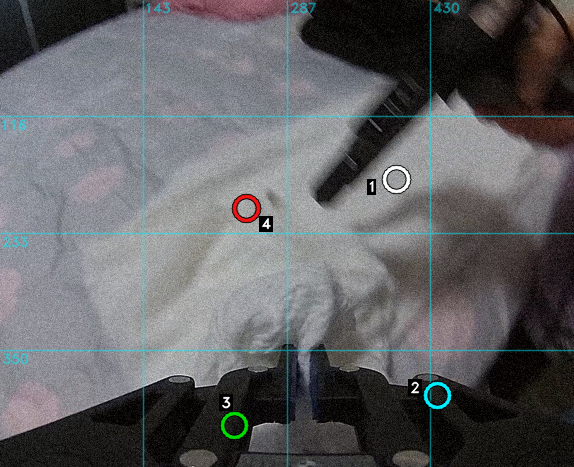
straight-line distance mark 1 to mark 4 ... 15.6 centimeters
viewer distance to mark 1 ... 36.0 centimeters
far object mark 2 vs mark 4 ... mark 4
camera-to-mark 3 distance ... 7.0 centimeters
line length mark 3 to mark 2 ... 5.0 centimeters
